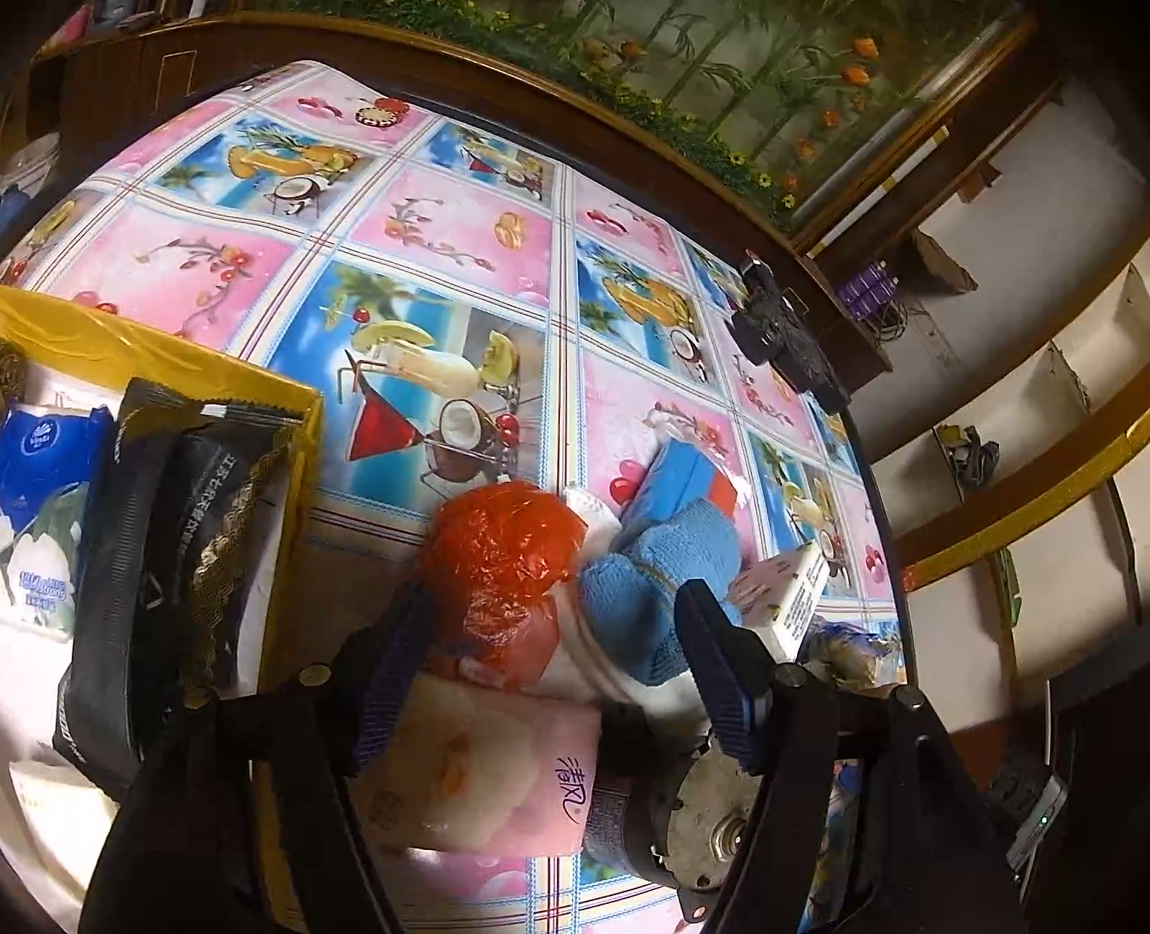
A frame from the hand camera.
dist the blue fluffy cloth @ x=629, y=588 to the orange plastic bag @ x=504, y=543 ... 4 centimeters
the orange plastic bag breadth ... 4 centimeters
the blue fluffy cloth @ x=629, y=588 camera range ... 14 centimeters
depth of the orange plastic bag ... 13 centimeters
